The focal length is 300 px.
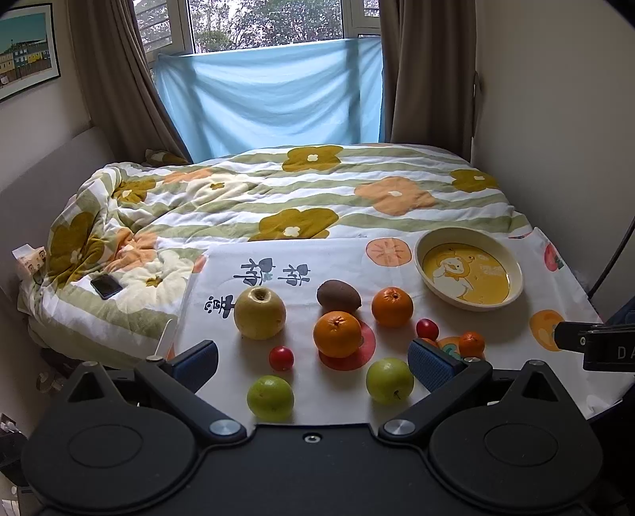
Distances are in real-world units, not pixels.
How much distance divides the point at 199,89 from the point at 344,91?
2.800 ft

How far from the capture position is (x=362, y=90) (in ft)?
4.789

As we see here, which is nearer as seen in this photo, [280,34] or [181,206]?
[181,206]

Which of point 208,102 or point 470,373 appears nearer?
point 470,373

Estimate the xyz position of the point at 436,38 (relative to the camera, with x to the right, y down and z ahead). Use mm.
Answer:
(632, -1218, 1054)

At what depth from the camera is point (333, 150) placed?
1.326 m

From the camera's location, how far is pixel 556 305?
15.56 inches

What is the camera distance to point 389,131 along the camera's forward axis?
153.9 cm

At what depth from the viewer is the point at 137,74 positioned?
1.147m

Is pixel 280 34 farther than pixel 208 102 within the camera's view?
No

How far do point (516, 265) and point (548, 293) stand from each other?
0.091 m

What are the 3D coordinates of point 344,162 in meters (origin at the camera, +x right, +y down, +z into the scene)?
(0.139, -0.501, 1.244)

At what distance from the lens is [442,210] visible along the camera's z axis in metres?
0.947

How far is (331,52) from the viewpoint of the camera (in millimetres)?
1300

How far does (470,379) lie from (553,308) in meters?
0.483

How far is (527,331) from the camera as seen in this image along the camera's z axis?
1.216ft

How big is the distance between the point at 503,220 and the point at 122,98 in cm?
201.8
